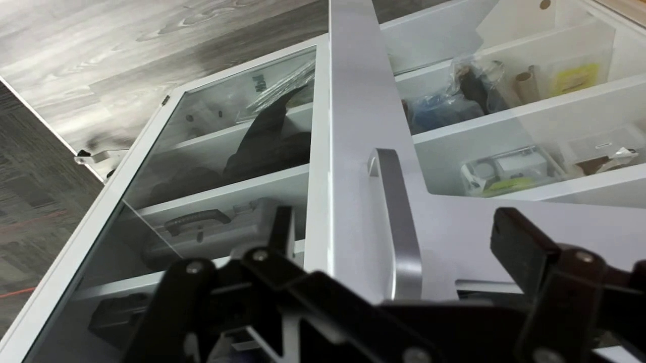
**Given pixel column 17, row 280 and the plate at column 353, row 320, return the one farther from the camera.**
No plate in this image.

**If I'm looking through this camera, how far away is the grey case at column 243, row 229, in m? Leave out the unit.**
0.76

